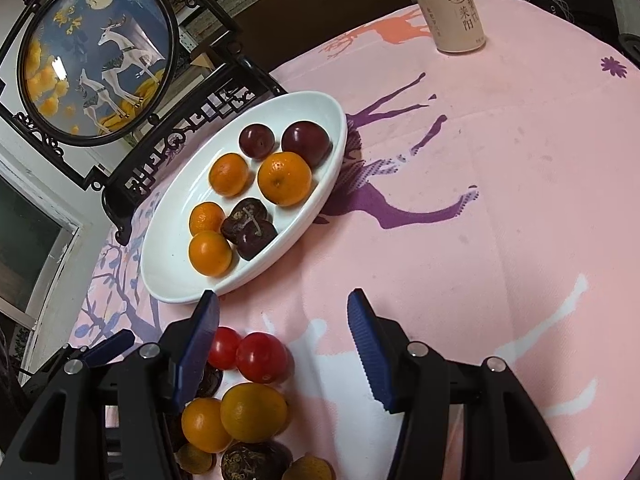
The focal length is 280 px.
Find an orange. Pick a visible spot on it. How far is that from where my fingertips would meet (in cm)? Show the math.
Where the fingertips would meet: at (287, 301), depth ≈ 12.9 cm
Orange: at (285, 174), depth ≈ 19.8 cm
Ahead = object depth − fingertip depth = 19.8 − 12.9 = 6.9 cm
Right of the fingertips ≈ -0.1 cm
Down from the fingertips ≈ -7.2 cm
Straight-line distance = √(ahead² + right² + down²) = √(6.9² + (-0.1)² + (-7.2)²) = 10.0 cm
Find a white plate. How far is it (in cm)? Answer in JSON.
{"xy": [170, 277], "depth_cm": 26.1}
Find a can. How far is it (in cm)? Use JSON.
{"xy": [453, 23], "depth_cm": 19.3}
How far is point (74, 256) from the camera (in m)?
1.059
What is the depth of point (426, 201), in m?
0.161
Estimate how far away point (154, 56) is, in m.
0.350
